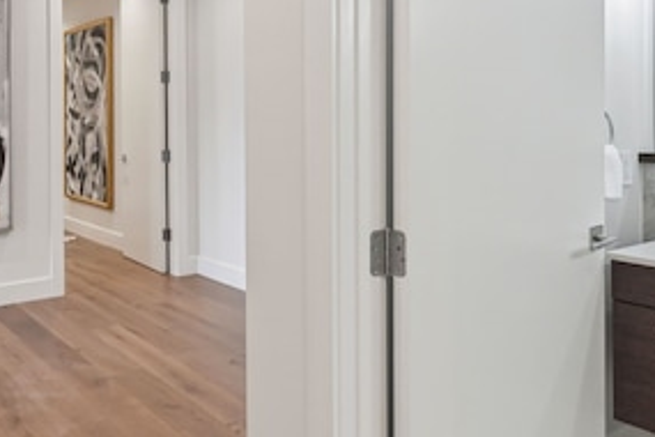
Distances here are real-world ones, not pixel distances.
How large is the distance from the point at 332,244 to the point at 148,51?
4.25 m

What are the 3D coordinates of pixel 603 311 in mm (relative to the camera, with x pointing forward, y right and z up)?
(2083, 789, -252)

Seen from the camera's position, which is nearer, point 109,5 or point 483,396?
point 483,396

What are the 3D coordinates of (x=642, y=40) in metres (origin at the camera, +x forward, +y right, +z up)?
(2.45, 1.13, 0.66)

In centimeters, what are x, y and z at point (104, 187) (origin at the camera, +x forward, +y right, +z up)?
(610, -217, 31)

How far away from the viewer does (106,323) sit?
393cm

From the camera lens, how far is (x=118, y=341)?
11.9ft

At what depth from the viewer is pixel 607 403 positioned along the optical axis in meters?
2.35

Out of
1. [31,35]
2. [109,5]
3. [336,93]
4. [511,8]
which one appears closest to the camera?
[336,93]

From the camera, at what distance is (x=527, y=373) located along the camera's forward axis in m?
1.79

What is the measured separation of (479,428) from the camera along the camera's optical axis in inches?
65.4

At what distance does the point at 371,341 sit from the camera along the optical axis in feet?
4.76

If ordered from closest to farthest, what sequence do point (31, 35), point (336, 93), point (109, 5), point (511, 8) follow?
1. point (336, 93)
2. point (511, 8)
3. point (31, 35)
4. point (109, 5)

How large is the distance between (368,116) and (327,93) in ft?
0.35

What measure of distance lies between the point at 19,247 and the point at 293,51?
3.42 m

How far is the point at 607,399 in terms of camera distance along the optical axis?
2344 millimetres

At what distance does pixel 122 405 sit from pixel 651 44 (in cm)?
255

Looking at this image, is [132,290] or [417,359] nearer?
[417,359]

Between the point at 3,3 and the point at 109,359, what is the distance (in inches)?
90.9

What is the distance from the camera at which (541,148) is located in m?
1.75

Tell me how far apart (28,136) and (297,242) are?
326 cm

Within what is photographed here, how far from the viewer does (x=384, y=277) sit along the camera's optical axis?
1.46m
